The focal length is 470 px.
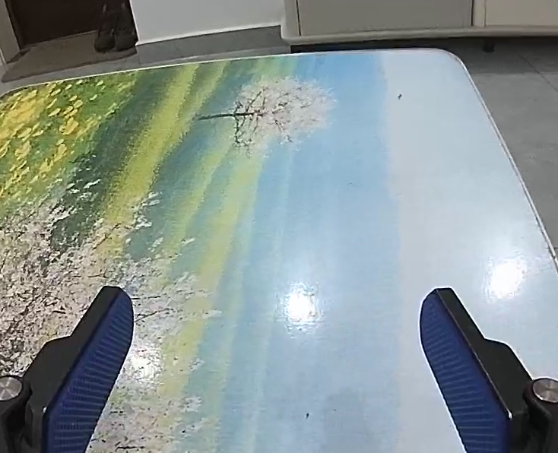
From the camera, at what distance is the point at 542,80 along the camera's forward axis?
133.9 centimetres

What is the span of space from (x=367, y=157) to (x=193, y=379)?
8.02 inches

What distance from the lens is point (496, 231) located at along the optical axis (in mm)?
270

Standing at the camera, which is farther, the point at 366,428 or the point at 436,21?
the point at 436,21

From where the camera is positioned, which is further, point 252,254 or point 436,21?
point 436,21

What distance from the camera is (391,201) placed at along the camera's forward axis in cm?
30.3

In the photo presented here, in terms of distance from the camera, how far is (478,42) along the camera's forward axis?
1600 millimetres

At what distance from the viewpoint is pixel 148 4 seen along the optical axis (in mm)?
1641

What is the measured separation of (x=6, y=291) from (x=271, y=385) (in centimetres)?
19.2

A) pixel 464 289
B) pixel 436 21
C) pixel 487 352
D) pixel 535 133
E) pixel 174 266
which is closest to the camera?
pixel 487 352

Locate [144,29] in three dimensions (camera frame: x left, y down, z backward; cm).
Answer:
(54.8, -78.4, -171.8)

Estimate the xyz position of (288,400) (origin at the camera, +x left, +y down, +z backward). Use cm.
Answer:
(-0.4, 8.2, -21.0)

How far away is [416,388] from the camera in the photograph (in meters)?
0.205

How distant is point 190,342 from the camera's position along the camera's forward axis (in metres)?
0.241

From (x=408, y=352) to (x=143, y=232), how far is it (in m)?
0.188

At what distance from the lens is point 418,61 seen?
17.84 inches

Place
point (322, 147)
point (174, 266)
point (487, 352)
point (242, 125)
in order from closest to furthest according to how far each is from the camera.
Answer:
point (487, 352), point (174, 266), point (322, 147), point (242, 125)

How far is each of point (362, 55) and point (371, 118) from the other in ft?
0.434

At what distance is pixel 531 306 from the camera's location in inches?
8.86

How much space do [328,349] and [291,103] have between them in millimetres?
255

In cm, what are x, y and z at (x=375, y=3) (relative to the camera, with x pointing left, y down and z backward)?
(-30.5, -69.1, -132.9)

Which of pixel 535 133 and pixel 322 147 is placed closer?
pixel 322 147

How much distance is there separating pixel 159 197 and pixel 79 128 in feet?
0.549
